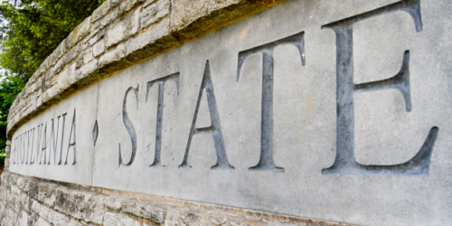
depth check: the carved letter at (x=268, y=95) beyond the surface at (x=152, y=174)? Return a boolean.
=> false
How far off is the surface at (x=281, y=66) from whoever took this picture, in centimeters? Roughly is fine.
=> 94 cm
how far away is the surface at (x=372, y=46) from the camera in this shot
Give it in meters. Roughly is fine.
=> 0.83 m
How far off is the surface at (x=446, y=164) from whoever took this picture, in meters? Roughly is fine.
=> 0.75 m
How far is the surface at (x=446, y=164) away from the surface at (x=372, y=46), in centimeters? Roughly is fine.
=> 26 cm
